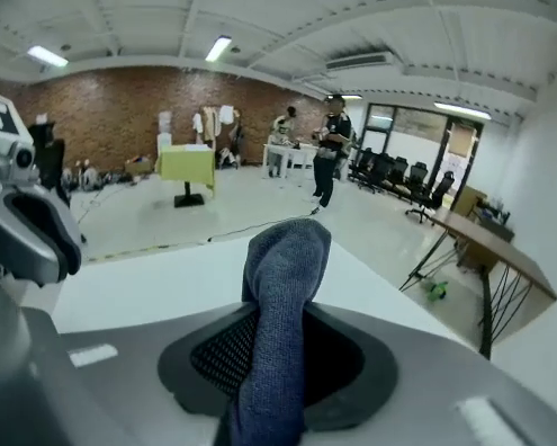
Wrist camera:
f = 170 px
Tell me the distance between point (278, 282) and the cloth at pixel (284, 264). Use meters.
The distance is about 0.01 meters.
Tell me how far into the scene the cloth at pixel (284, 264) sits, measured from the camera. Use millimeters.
It's 95 millimeters away.
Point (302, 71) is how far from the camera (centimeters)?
336 centimeters.
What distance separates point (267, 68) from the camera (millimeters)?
3353 millimeters or so.
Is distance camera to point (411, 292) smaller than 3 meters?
yes
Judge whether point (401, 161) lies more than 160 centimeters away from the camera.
yes
